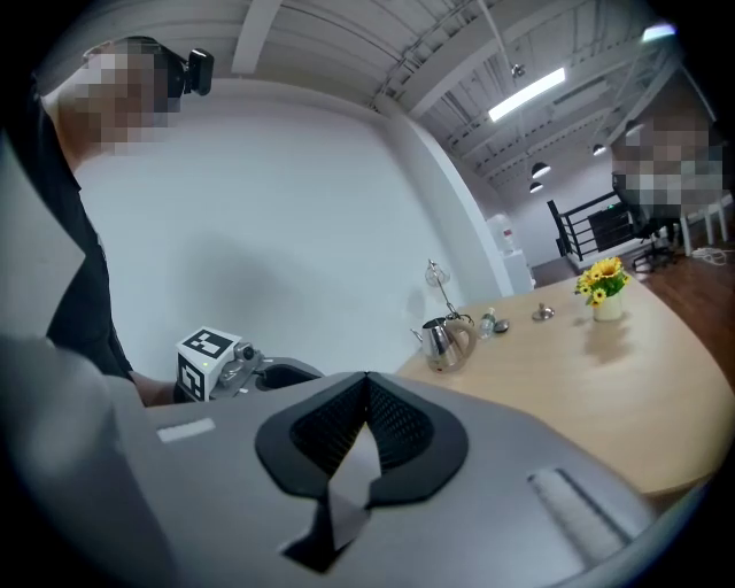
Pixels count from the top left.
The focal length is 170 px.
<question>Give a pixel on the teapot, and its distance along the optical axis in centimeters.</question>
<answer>(441, 341), 58.2 centimetres</answer>
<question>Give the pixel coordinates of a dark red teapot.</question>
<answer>This photo doesn't show any dark red teapot.</answer>
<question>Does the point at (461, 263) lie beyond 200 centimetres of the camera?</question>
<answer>no</answer>
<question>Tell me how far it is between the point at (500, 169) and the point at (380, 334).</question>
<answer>553.2 centimetres</answer>
